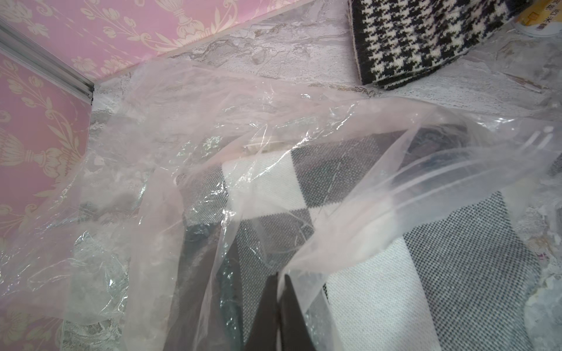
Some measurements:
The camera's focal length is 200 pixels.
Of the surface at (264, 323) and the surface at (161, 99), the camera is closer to the surface at (264, 323).
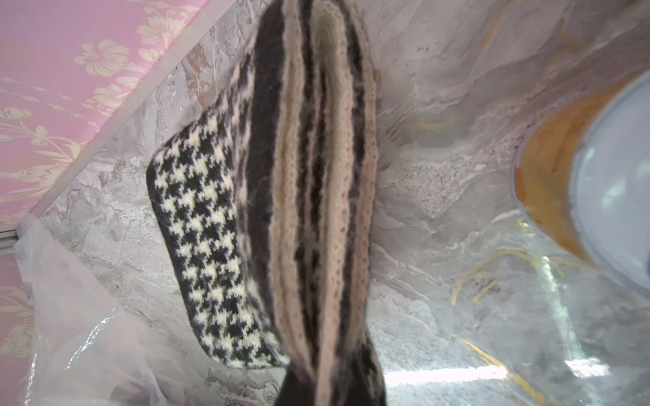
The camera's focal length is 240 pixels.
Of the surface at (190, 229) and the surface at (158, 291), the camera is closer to the surface at (190, 229).
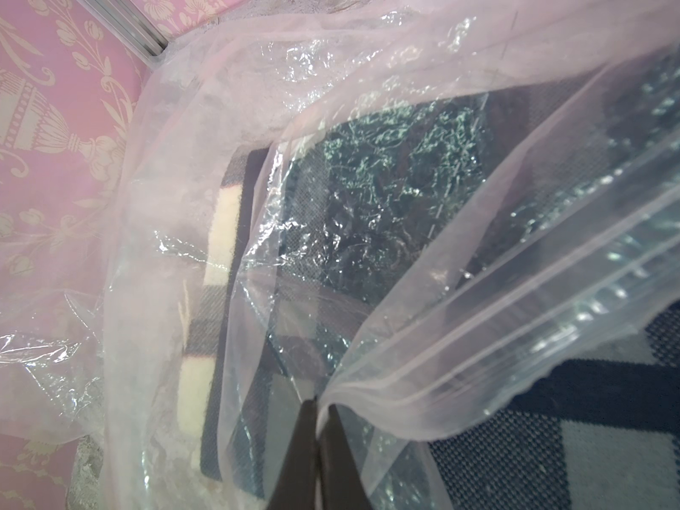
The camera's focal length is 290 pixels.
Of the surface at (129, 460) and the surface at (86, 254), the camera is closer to the surface at (129, 460).
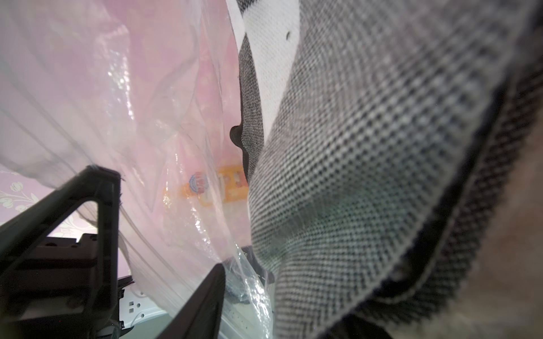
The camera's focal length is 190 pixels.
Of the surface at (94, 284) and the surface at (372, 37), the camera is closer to the surface at (372, 37).
